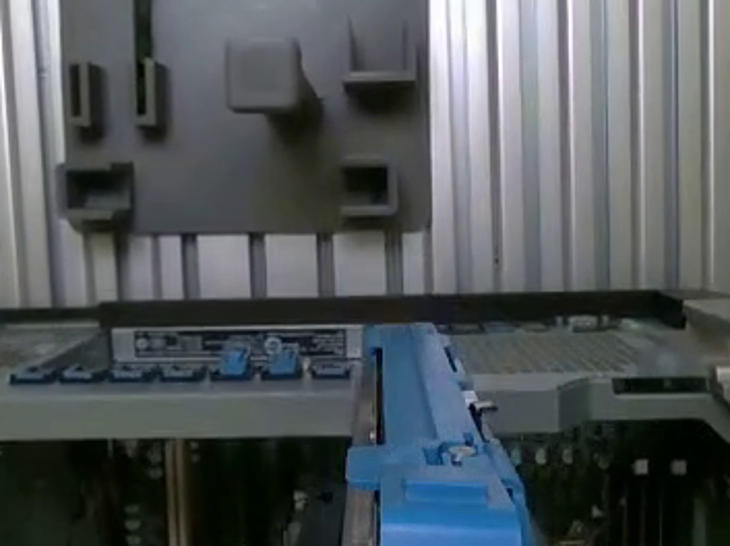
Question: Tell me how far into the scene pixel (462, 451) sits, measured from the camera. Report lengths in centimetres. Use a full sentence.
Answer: The distance from the camera to pixel (462, 451) is 13.9 centimetres.

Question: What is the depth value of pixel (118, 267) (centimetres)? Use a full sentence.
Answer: The camera is separated from pixel (118, 267) by 46.6 centimetres.

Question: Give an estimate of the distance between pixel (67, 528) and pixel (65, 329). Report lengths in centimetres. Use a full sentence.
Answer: A string stretched from pixel (67, 528) to pixel (65, 329) would measure 11.0 centimetres.

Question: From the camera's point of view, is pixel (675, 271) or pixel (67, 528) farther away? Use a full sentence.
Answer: Of the pair pixel (67, 528) and pixel (675, 271), the one farther out is pixel (675, 271).

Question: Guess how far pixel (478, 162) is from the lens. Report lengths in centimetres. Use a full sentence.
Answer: In this image, the depth of pixel (478, 162) is roughly 46.2 centimetres.

